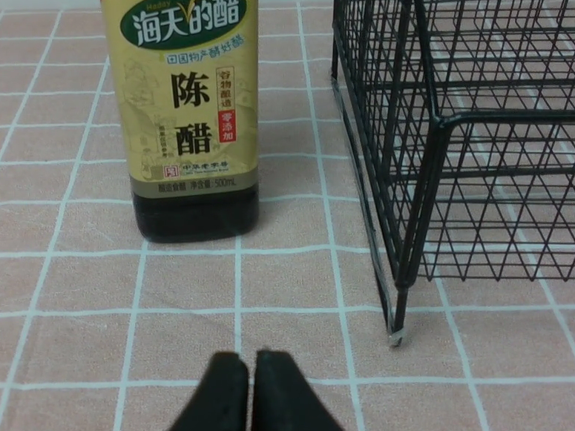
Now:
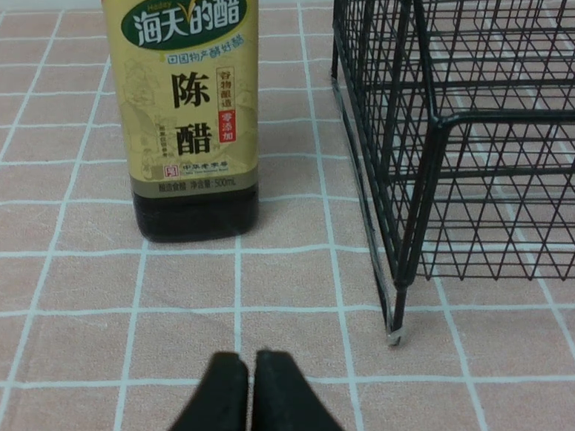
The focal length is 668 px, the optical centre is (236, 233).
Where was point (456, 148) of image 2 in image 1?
[457, 148]
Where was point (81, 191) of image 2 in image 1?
[80, 191]
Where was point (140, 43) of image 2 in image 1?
[139, 43]
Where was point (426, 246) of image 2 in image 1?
[428, 247]
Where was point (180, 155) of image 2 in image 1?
[180, 155]
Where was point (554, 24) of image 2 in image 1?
[555, 24]
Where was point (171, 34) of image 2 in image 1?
[171, 34]
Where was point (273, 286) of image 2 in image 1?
[273, 287]
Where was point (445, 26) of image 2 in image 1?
[445, 26]
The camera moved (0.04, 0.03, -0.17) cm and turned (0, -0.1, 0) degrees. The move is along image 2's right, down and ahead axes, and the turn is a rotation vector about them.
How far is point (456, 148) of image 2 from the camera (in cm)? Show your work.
Same point in image 1: (457, 148)
Lens distortion: small
With the camera's turn undone = (457, 148) rotated by (0, 0.1, 0) degrees = (458, 148)
Disparity in x = 458 - 456 = 2 px, too small to triangulate
Depth by eye ≈ 41.2 cm
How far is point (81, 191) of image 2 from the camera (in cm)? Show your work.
Same point in image 1: (80, 191)
Lens distortion: small
With the camera's turn undone = (80, 191) rotated by (0, 0.1, 0) degrees = (81, 191)
Disparity in x = 81 - 81 = 0 px, too small to triangulate
Depth by eye ≈ 39.1 cm
